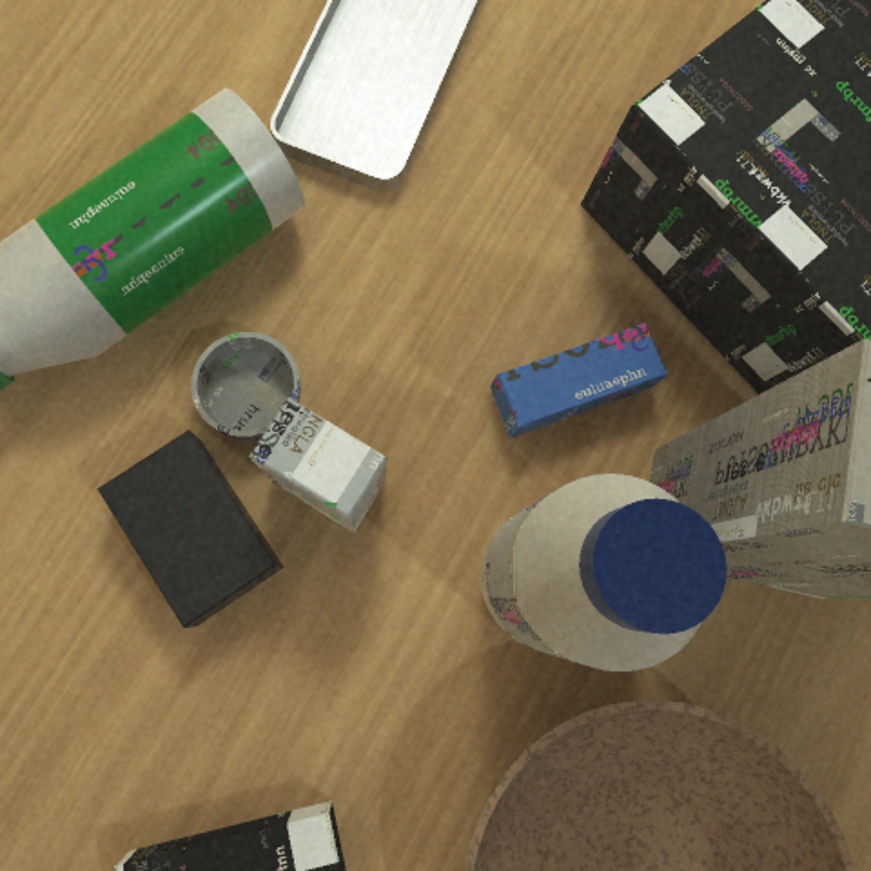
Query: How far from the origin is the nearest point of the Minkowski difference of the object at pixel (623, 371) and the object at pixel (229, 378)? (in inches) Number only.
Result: 2.8
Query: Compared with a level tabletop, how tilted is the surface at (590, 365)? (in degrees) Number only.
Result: 0
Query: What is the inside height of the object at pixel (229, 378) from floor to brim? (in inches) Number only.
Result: 0.5
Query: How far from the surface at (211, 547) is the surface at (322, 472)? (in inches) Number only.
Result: 2.2
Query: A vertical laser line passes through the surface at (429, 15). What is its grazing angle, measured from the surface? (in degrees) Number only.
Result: 90
